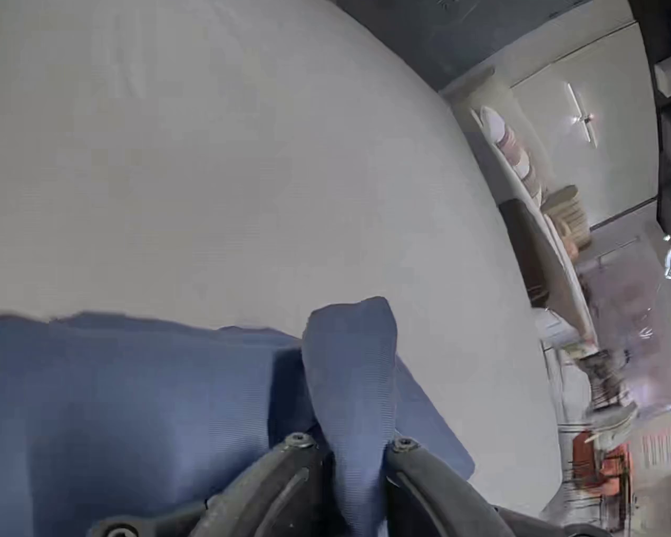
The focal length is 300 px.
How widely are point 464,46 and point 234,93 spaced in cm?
291.5

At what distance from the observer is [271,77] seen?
0.314 m

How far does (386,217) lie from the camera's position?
1.105ft

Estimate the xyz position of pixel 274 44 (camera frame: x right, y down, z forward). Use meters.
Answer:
(-0.097, -0.334, 0.365)

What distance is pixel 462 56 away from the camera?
220.5 centimetres

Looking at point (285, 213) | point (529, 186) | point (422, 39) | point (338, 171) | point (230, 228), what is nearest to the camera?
point (230, 228)

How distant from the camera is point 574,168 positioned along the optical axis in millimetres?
3070

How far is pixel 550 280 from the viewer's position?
4.556ft

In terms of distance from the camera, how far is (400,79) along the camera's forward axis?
2.537ft

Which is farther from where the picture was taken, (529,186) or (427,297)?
(529,186)

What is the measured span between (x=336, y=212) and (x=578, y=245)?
20.192 feet

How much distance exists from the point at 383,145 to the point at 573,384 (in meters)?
4.160

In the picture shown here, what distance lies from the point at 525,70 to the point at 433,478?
3453 millimetres

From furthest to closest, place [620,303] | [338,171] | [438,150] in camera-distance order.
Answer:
[620,303] > [438,150] > [338,171]

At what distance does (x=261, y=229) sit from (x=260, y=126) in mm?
118

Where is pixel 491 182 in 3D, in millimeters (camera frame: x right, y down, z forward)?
(1099, -645, 1910)

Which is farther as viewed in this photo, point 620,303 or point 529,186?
point 620,303

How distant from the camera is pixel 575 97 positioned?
2235mm

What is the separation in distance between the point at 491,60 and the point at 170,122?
124.46 inches

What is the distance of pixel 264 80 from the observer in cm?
30.2

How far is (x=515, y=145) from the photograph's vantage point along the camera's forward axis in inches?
95.55

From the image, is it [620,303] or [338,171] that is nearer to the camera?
[338,171]

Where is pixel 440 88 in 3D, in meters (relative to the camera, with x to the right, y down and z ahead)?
(0.992, -1.822, 2.546)
